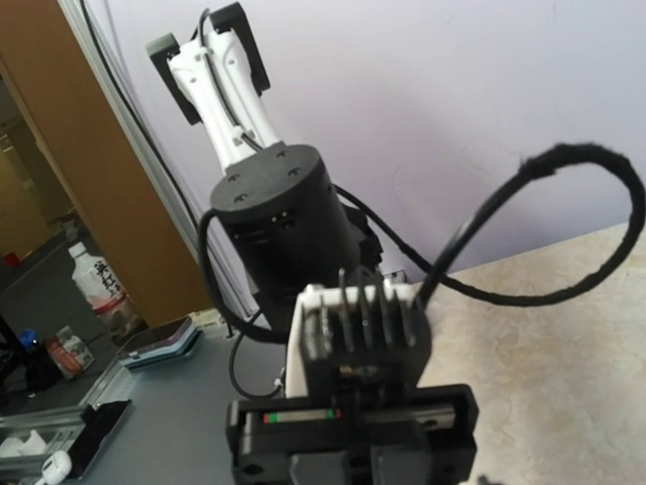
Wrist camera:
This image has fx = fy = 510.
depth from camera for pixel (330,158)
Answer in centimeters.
75.4 cm
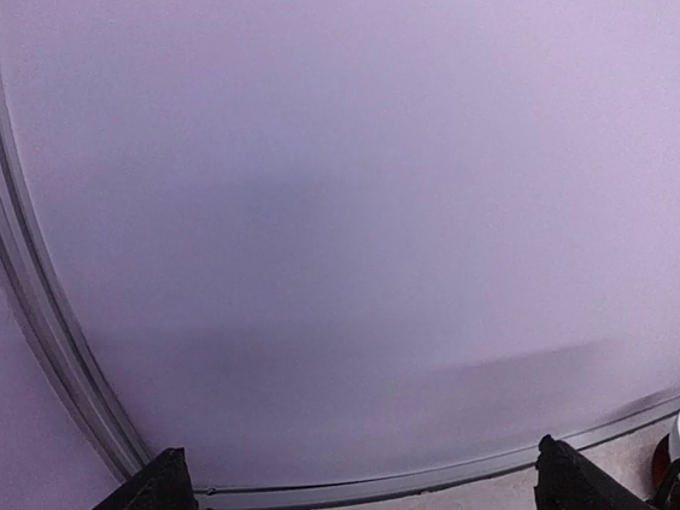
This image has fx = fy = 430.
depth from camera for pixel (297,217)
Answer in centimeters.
25.5 cm
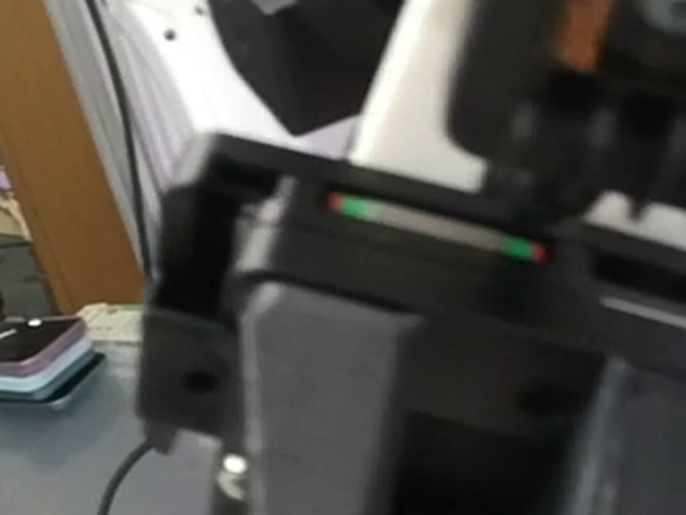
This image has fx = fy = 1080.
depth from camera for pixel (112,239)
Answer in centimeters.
169.5 cm
